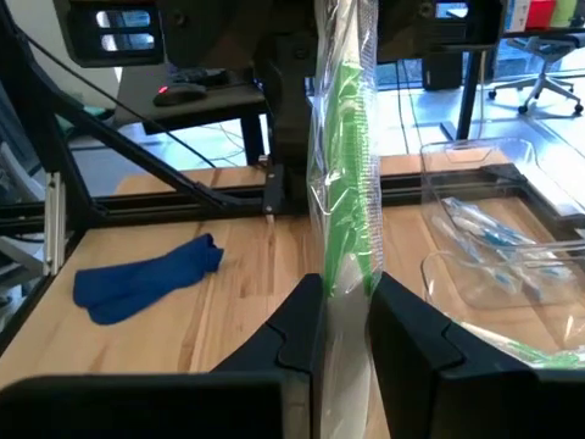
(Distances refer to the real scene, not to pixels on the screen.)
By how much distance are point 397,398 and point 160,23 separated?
154 millimetres

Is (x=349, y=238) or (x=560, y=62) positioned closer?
(x=349, y=238)

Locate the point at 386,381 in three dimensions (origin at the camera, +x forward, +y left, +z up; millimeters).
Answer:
(81, -20, -34)

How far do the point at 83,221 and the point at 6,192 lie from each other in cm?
80.8

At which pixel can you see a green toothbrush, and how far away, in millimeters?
(344,171), 89 millimeters

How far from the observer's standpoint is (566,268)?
465 mm

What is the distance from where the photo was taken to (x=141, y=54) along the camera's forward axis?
0.17 meters

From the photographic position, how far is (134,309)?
1.674ft

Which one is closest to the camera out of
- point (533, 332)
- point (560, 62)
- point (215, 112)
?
point (533, 332)

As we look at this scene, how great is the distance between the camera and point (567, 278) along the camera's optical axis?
46.3cm

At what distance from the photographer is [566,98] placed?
315.8cm

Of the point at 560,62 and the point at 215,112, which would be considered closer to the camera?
the point at 215,112

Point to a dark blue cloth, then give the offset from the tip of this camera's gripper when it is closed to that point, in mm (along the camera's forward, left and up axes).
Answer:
(146, 279), offset (424, 208, -62)

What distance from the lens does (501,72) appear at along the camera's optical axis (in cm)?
335.0

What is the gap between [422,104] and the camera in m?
3.27

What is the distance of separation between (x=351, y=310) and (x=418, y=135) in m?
2.86

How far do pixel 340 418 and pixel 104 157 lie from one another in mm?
3222

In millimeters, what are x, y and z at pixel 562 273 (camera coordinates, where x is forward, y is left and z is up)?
(464, -331, -67)

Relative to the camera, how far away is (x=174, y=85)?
100.5 cm
